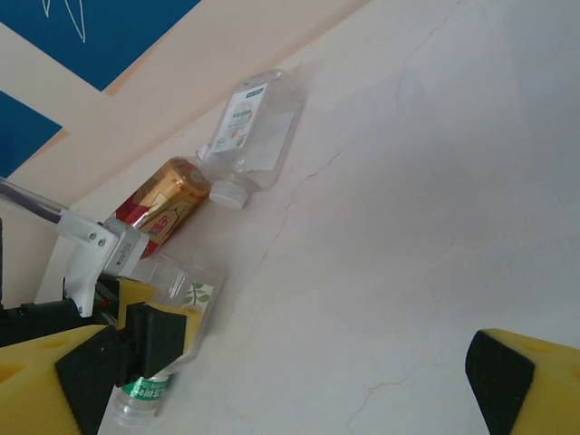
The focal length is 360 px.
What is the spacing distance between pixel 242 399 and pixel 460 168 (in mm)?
263

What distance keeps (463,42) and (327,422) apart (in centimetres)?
34.6

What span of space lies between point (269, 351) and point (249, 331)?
3.2 cm

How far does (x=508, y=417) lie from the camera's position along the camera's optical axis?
0.254ft

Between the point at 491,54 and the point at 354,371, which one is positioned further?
the point at 491,54

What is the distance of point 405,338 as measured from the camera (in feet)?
0.807

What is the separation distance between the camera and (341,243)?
314 mm

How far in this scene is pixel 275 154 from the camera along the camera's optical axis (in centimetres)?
40.8

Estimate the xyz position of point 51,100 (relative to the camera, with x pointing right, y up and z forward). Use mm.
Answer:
(-387, 192, 576)

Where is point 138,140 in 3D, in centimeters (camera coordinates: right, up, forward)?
(-27.6, 14.1, 65.4)

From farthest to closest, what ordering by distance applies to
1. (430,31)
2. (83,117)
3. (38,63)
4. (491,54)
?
(83,117), (38,63), (430,31), (491,54)

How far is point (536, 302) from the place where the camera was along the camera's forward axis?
209 mm

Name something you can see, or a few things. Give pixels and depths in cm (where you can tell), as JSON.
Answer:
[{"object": "clear green-capped bottle", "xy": [195, 298]}, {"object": "brown-and-red bottle", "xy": [168, 205], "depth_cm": 44.0}, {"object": "white-labelled bottle", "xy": [249, 131], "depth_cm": 38.5}]

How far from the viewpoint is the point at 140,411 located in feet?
1.100

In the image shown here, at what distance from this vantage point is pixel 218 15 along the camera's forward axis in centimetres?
46.4

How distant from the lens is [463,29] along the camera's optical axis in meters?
0.333

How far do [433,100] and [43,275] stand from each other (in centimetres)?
84.2

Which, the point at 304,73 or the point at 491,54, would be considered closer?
the point at 491,54
